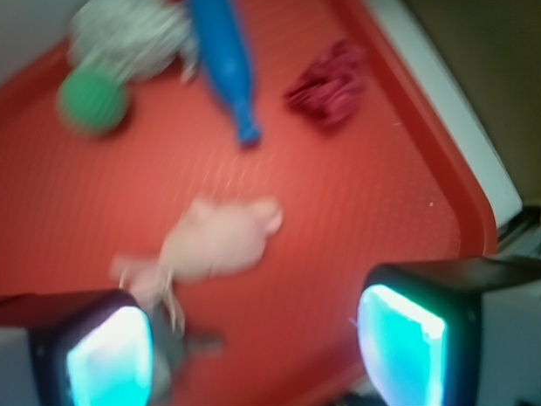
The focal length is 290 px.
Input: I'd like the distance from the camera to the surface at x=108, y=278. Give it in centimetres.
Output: 19.2 cm.
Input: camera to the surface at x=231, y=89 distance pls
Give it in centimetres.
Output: Maybe 18.4 cm.
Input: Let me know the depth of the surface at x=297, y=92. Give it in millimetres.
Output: Around 194 mm.
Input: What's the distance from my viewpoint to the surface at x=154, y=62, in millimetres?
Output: Close to 188 mm.
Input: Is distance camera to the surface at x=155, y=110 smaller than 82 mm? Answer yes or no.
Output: no
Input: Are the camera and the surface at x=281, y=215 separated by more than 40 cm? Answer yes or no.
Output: no
